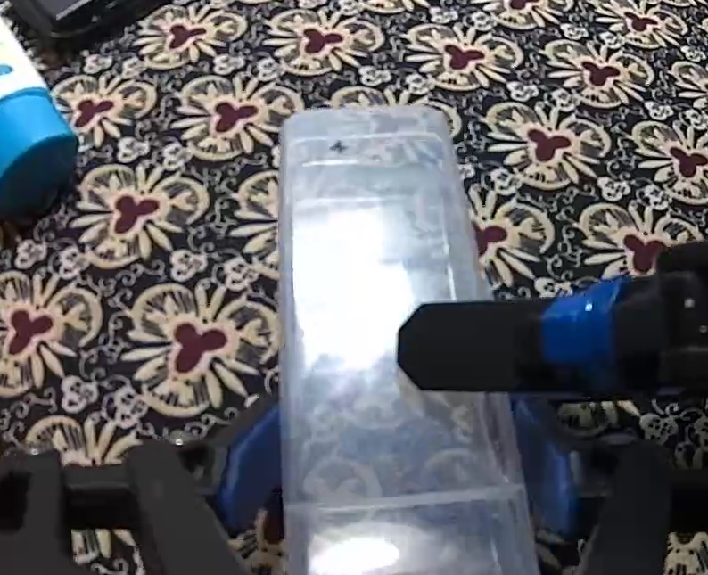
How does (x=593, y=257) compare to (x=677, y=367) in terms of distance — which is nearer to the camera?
(x=677, y=367)

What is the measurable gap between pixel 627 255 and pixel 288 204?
106 millimetres

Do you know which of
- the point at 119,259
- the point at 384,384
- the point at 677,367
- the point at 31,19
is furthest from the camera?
the point at 31,19

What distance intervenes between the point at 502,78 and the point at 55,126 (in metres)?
0.155

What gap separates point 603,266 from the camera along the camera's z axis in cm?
19.1

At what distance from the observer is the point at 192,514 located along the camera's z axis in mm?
81

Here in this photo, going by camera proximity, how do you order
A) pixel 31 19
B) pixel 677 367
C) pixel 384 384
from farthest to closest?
pixel 31 19, pixel 384 384, pixel 677 367

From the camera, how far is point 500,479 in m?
0.122

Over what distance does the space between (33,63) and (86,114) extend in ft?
0.141

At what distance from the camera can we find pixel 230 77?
0.224 metres

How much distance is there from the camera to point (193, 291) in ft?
0.599

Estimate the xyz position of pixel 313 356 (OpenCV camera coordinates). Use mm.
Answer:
(-9, 14, 139)

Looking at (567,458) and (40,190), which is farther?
(40,190)

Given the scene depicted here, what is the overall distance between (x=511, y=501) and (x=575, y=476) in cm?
2.3

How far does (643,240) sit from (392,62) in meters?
0.109

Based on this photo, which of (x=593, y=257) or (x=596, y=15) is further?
(x=596, y=15)

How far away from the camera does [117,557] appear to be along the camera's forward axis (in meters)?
0.145

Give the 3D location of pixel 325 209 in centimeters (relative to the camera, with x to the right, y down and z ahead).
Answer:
(-0.7, -1.9, 15.9)

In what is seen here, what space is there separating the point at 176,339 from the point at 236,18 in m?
0.134

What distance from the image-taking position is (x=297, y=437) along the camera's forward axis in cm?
13.0

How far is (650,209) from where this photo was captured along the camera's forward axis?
0.662 ft

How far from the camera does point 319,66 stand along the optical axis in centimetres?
22.8

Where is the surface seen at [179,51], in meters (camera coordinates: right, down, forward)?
(-0.067, -0.087, 0.232)
